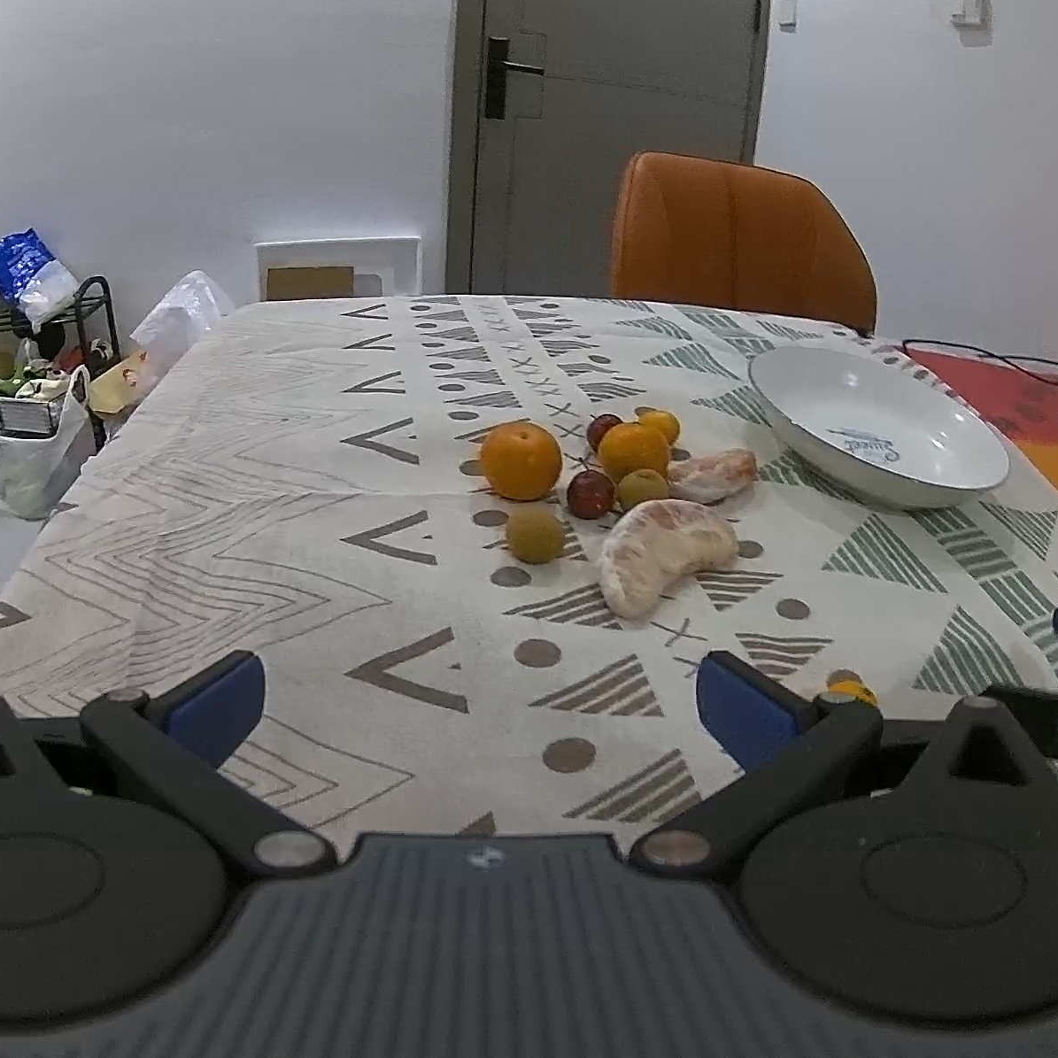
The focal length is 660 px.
true width of the brownish-green round fruit at [532, 529]: 0.027 m.
distance camera to the rack at [94, 294]: 1.608 m.
measured depth of the white bowl at [876, 430]: 0.439 m.
the brownish-green round fruit at [532, 529] z distance from camera: 0.298 m.
